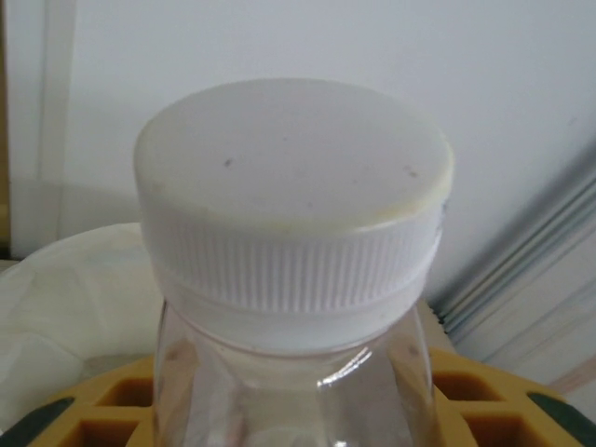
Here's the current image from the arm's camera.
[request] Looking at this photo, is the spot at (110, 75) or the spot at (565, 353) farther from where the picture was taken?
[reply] the spot at (565, 353)
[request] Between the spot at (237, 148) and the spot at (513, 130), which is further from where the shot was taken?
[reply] the spot at (513, 130)
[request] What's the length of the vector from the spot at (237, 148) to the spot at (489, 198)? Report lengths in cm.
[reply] approx. 84.9 centimetres
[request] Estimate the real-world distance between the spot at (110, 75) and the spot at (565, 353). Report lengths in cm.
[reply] approx. 94.6 centimetres
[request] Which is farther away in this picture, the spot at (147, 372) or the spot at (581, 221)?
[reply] the spot at (581, 221)
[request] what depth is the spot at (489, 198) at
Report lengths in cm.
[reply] approx. 78.9 centimetres
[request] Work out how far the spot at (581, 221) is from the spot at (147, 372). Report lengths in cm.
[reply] approx. 91.9 centimetres
